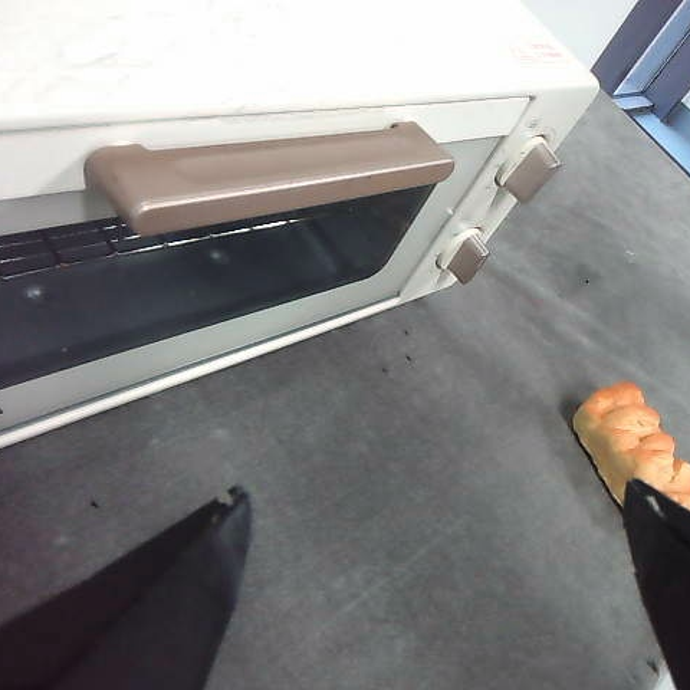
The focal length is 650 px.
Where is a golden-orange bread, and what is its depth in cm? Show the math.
Position in the image: (637, 447)
Edge pixels: (602, 479), (670, 435)
Span in pixels = sqrt((670 - 602)^2 + (479 - 435)^2) = 81 px
Physical span ≈ 5.8 cm
Distance = focal length * physical span / span in pixels = 650 * 5.8 / 81 = 46.5 cm
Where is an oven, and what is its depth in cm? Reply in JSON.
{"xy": [258, 86], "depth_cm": 21.8}
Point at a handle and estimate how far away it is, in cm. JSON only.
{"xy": [272, 173], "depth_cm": 21.6}
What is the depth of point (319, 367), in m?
0.42
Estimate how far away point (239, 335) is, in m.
0.36
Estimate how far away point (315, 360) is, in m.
0.42
